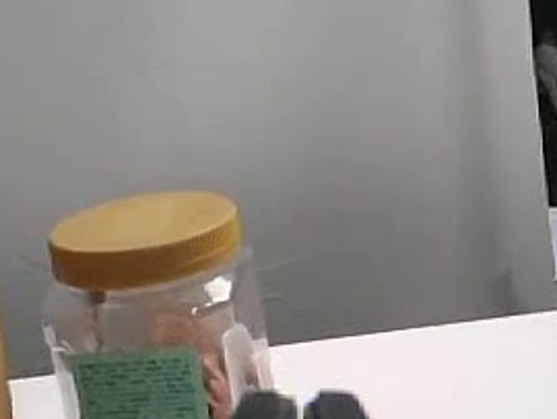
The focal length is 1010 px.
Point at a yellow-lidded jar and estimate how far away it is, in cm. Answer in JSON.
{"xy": [155, 335], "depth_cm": 47.1}
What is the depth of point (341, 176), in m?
0.903
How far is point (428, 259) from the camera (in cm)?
92.1
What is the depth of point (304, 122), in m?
0.889
